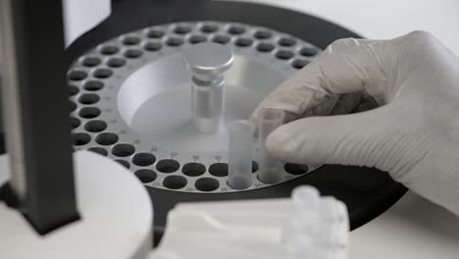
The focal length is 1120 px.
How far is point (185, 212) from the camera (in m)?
0.59
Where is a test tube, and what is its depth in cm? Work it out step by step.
Pixel: (264, 158)
Edge pixels: (268, 108), (269, 182)
Span in pixels = √((269 − 268)² + (182 − 108)²) = 74 px
Actual span ≈ 5.1 cm
Depth = focal length × actual span ÷ span in pixels = 1120 × 5.1 ÷ 74 = 77.2 cm
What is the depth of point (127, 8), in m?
0.93
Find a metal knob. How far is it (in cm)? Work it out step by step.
Pixel: (208, 82)
Edge pixels: (207, 132), (208, 42)
Span in pixels = √((208 − 207)² + (132 − 42)²) = 90 px
Actual span ≈ 6.7 cm
Depth = focal length × actual span ÷ span in pixels = 1120 × 6.7 ÷ 90 = 83.4 cm
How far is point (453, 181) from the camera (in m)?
0.73
